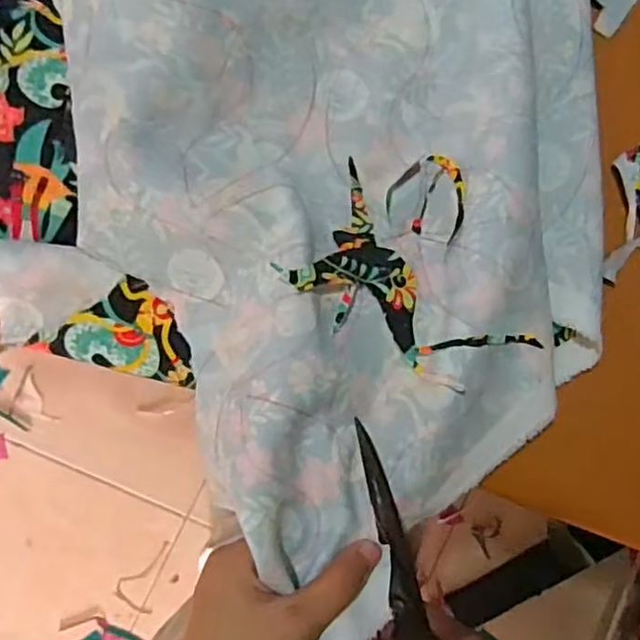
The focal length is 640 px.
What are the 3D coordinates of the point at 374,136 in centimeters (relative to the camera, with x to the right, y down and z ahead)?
(3.2, -9.8, 34.5)

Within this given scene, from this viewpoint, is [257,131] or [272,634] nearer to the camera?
[272,634]

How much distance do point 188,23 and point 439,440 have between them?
0.231 m

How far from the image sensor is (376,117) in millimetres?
345

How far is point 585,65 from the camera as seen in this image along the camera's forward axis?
0.342 m

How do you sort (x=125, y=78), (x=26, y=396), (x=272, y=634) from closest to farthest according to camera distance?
(x=272, y=634) < (x=125, y=78) < (x=26, y=396)

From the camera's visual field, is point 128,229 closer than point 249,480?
No

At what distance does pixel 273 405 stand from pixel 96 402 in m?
0.849

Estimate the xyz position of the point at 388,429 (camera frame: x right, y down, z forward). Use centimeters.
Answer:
(3.7, 5.6, 32.4)

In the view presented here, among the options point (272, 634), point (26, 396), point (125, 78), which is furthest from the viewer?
point (26, 396)

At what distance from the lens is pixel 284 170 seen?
0.335 m

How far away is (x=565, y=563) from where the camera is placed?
0.981 meters

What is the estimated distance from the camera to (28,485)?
107.1cm

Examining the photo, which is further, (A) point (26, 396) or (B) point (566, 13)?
(A) point (26, 396)

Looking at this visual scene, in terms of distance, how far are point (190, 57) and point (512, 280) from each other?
189 millimetres

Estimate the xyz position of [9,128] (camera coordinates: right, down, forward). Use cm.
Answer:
(-15.3, -9.7, 36.0)

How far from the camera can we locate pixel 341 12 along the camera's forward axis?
34.5 centimetres

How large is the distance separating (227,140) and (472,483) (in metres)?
0.220

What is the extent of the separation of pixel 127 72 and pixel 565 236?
23.6cm

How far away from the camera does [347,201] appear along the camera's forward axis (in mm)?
338

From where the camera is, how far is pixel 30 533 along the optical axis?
1.068 metres

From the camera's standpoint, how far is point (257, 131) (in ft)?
1.124

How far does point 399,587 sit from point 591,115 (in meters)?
0.272
